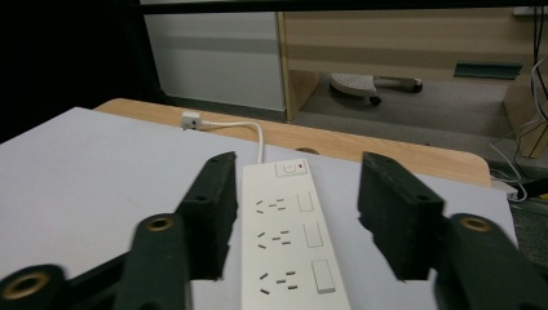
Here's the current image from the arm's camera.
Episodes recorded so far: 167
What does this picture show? A black two-fingered gripper is positioned over a white power strip on a table covered with a white sheet.
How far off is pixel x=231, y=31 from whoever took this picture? 149.5 cm.
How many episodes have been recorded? 167 episodes have been recorded so far.
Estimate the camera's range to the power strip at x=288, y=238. 27.0 cm.
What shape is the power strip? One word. Rectangular
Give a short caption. Gripper above a power strip
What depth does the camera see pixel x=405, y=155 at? 42.0 cm.
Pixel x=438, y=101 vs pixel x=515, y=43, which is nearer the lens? Pixel x=515, y=43.
